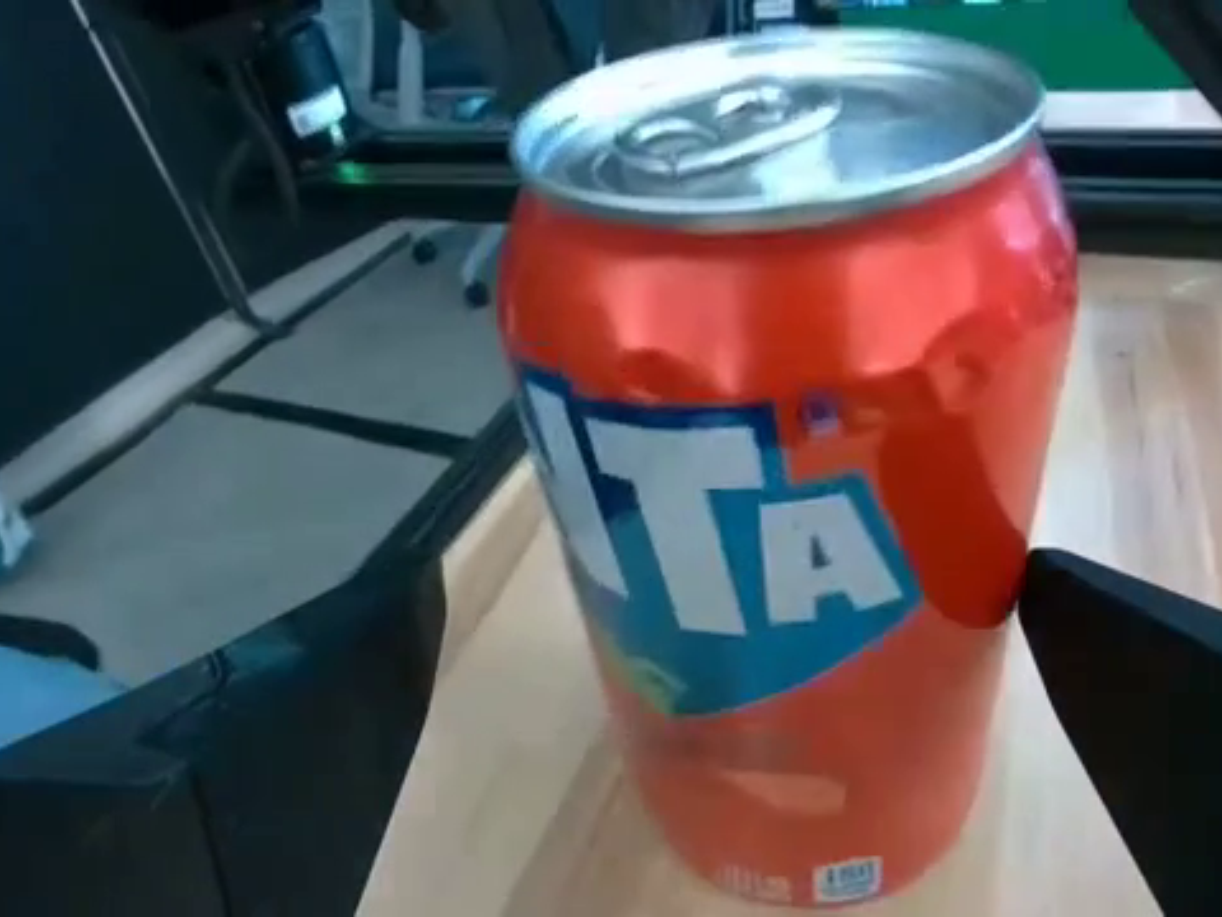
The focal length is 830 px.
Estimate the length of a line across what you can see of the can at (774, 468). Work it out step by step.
Physical size ≈ 5.9 cm
Edge pixels: (538, 468), (1042, 468)
Apparent size = 1042 - 538 = 504 px
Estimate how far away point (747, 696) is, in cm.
10.2
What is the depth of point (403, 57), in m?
1.96
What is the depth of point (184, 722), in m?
0.06
